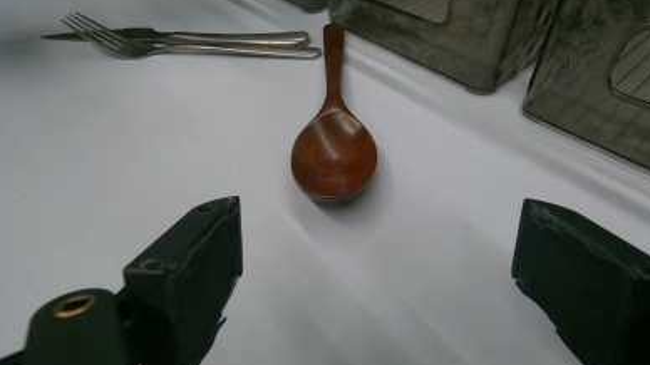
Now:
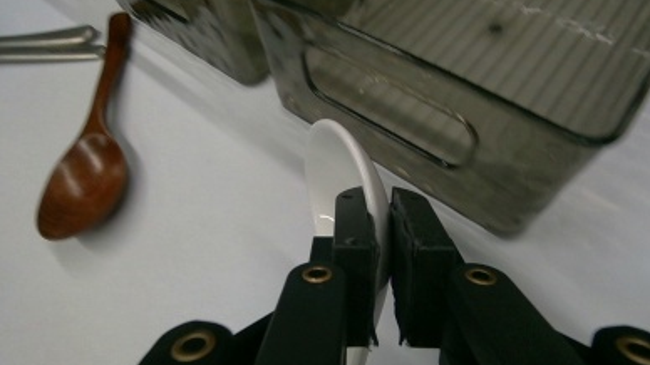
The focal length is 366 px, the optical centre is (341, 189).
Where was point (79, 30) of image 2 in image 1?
[296, 34]
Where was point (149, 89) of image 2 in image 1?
[372, 86]
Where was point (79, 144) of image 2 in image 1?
[330, 115]
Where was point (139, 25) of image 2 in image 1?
[348, 37]
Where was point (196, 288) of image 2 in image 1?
[479, 276]
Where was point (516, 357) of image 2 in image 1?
on the gripper
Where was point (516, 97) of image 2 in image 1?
out of view
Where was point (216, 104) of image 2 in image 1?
[449, 106]
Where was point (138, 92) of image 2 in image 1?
[360, 88]
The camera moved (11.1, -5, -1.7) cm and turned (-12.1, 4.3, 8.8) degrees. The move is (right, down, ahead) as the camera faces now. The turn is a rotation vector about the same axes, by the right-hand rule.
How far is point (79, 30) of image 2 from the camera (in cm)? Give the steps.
Match in image 1: (296, 34)
Lens distortion: small
Without the rotation = (296, 34) rotated by (12.1, -4.3, -8.8) degrees = (227, -58)
Parallax in x = 227 - 79 = 148 px
Pixels from centre = 227 - 341 = -114 px
Depth = (focal length · move right - pixels from centre · move ahead) / parallax = (366 · 11.1 - (-114) · (-1.7)) / 148 = (4062.6 - 193.8) / 148 = 3868.8 / 148 = 26.1 cm
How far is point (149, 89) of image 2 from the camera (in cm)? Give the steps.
Match in image 1: (372, 86)
Lens distortion: small
Without the rotation = (372, 86) rotated by (12.1, -4.3, -8.8) degrees = (322, -5)
Parallax in x = 322 - 149 = 173 px
Pixels from centre = 322 - 341 = -19 px
Depth = (focal length · move right - pixels from centre · move ahead) / parallax = (366 · 11.1 - (-19) · (-1.7)) / 173 = (4062.6 - 32.3) / 173 = 4030.3 / 173 = 23.3 cm
